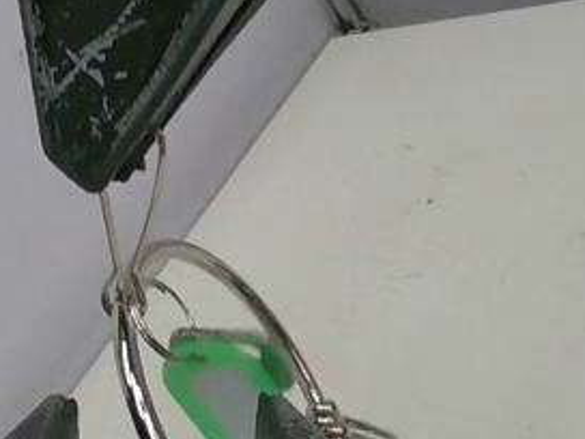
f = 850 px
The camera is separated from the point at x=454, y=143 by 70.7 cm.
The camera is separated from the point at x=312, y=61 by 98.0 cm.
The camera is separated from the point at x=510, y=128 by 68.2 cm.
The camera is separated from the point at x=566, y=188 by 60.6 cm.
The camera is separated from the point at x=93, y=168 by 14.0 cm.
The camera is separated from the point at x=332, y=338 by 62.3 cm.
